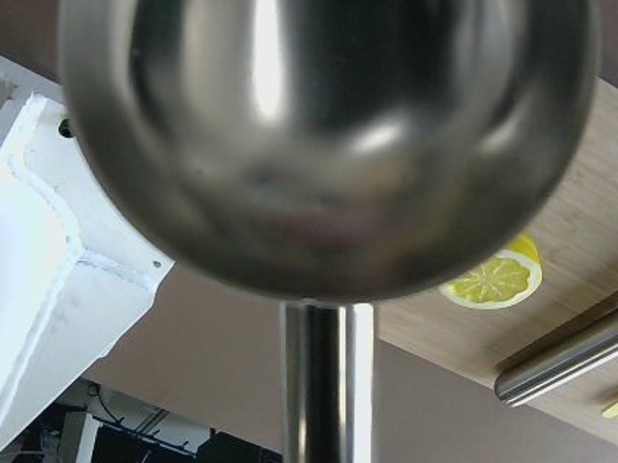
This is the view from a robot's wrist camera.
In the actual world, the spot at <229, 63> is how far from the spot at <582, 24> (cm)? 11.5
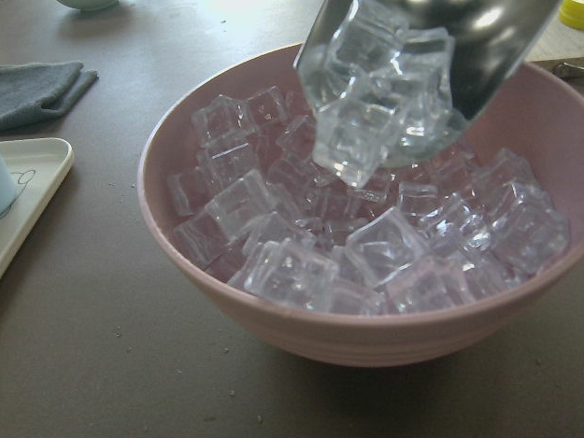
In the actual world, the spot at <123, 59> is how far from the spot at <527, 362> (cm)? 51.6
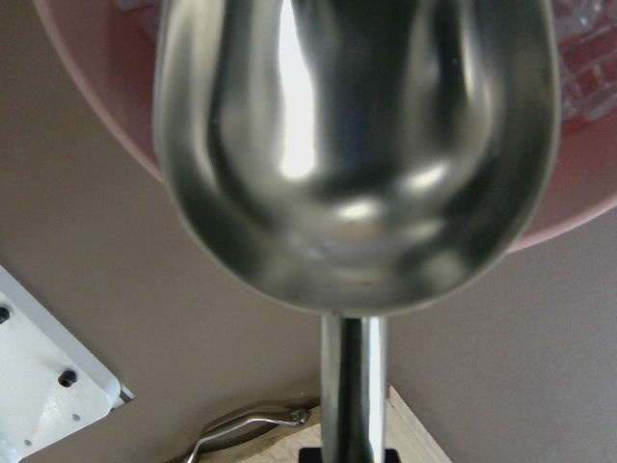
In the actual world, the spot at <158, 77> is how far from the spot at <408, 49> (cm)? 6.5
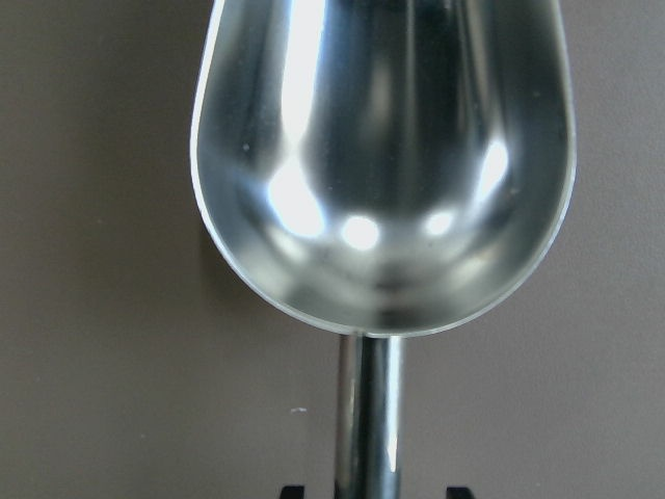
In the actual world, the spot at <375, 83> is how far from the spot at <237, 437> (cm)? 13.5
